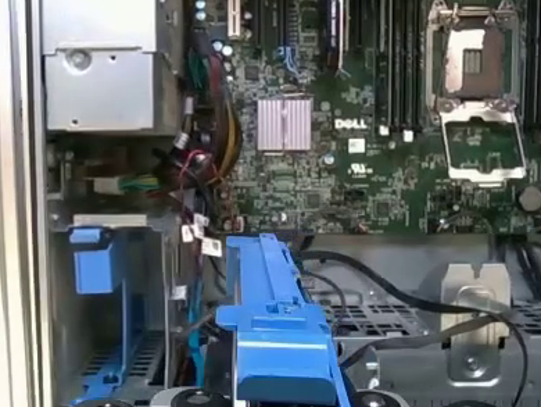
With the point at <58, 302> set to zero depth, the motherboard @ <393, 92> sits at 119 mm.
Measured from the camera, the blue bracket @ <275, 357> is 111 mm away.
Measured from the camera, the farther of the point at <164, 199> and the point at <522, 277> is the point at <522, 277>.
